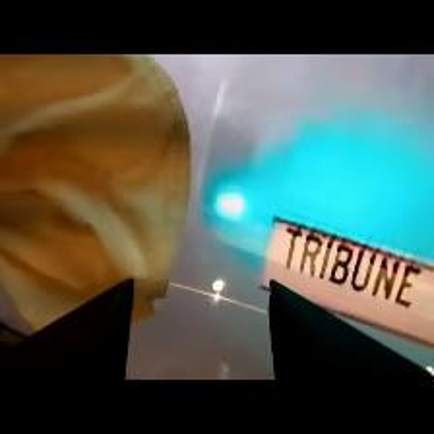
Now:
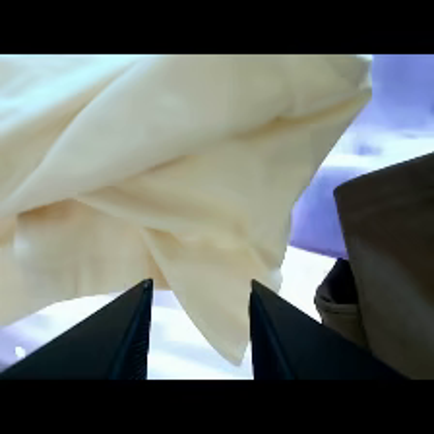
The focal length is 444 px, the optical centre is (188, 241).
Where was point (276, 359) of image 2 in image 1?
on the gripper
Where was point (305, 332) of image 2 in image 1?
on the gripper
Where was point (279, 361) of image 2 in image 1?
on the gripper
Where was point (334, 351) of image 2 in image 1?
on the gripper
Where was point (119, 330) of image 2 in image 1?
on the gripper
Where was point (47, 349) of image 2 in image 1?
on the gripper
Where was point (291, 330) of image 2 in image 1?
on the gripper
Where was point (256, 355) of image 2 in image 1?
on the gripper
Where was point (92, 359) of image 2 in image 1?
on the gripper
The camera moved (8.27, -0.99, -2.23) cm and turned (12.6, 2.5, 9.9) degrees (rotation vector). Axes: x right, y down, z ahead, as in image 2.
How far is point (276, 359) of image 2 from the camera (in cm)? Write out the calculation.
In image 1: it moves with the camera, so can't triangulate
Depth ≈ 12.5 cm
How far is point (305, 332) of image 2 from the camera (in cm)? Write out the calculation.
In image 1: it moves with the camera, so can't triangulate
Depth ≈ 12.0 cm
